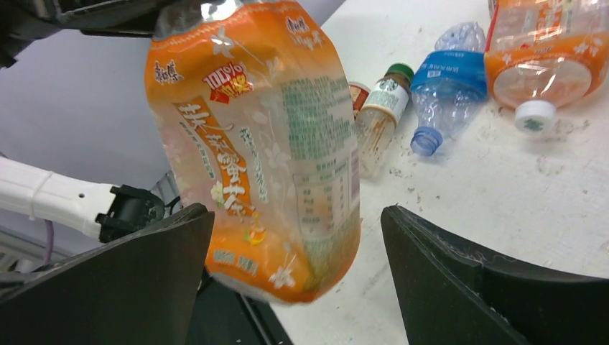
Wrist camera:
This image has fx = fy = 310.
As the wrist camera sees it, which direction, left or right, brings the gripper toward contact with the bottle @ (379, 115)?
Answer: Right
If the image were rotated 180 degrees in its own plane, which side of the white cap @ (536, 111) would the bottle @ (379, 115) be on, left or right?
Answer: Right
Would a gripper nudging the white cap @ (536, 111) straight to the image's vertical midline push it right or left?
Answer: Left
